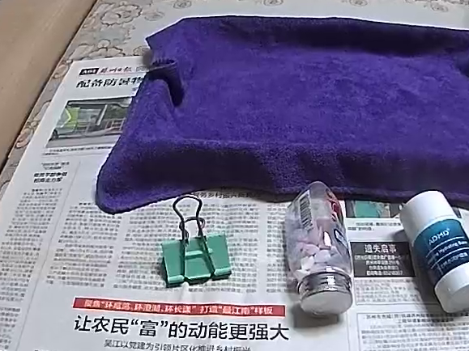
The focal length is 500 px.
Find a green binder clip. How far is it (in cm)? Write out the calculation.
Pixel: (200, 258)
Edges: (163, 244), (220, 234)
Apparent size = sqrt((220 - 163)^2 + (244 - 234)^2) = 58 px
Physical size: about 3.6 cm
Depth = focal length * physical size / apparent size = 500 * 3.6 / 58 = 31.0 cm
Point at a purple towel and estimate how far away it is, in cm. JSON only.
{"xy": [385, 112], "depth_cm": 41.0}
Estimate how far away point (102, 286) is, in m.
0.309
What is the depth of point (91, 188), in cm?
36.7
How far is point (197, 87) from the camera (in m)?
0.443
